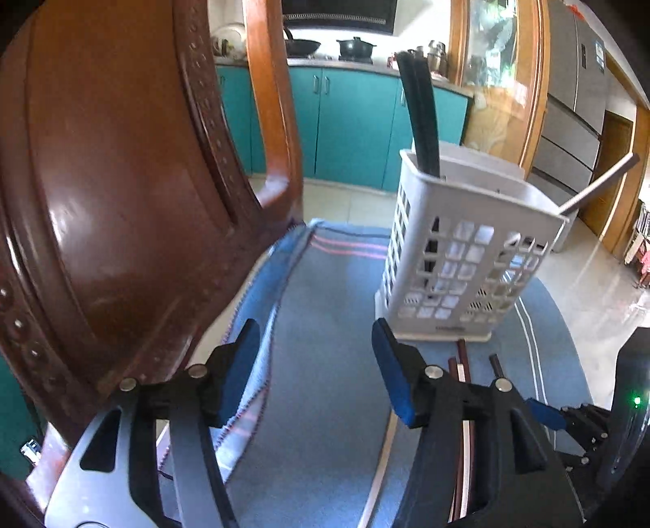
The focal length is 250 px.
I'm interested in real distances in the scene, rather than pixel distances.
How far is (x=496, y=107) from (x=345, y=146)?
844 millimetres

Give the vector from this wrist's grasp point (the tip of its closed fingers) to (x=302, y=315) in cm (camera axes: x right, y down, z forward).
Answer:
(-1.1, 1.3, 9.4)

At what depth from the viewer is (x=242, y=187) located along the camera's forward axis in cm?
17.2

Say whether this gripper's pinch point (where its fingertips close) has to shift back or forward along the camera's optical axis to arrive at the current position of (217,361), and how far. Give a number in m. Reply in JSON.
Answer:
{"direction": "back", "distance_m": 0.051}

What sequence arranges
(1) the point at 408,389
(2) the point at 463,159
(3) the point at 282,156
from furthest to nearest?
(3) the point at 282,156 > (2) the point at 463,159 > (1) the point at 408,389

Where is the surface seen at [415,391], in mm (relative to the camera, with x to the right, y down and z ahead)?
(33, 42, 68)

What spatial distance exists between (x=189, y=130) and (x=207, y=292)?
10.1cm

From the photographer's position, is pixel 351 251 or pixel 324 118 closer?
pixel 351 251

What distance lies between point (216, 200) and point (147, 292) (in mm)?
76

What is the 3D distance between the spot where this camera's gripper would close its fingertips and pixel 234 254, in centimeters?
8.2

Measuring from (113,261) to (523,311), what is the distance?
0.38 metres

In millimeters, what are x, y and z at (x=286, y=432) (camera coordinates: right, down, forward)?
(-20, 121, 148)

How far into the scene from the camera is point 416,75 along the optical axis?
0.270ft

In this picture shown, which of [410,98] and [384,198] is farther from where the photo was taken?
[384,198]

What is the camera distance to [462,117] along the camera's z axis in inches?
39.89

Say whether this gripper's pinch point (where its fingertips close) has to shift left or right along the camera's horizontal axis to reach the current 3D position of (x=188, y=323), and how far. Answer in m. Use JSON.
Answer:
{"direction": "left", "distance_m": 0.074}

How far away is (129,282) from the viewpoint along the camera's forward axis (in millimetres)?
95

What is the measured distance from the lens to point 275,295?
0.23 m

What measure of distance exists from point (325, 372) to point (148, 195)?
176 mm

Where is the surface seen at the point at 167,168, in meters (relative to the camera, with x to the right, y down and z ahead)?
(-0.079, -0.051, 0.111)

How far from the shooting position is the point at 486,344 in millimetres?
205

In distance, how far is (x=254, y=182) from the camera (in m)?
1.42

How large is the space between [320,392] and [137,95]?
226 millimetres

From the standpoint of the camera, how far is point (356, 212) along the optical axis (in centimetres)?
124.3

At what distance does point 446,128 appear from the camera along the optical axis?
1083 mm

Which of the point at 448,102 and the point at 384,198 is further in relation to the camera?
the point at 384,198

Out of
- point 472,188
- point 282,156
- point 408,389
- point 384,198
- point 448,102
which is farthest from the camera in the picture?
point 384,198
